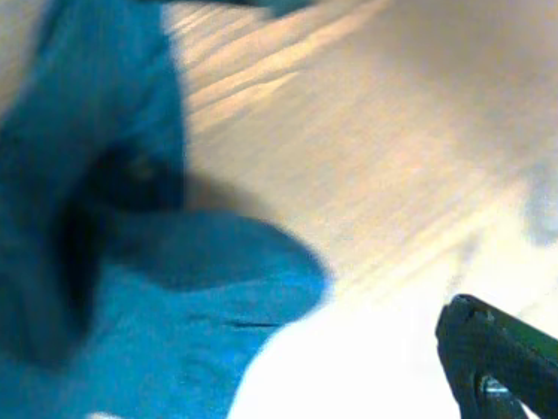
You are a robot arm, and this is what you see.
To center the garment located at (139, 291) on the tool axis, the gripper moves 1.9 in to the left and 5.7 in down.
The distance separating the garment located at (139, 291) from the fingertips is 9.0 in.
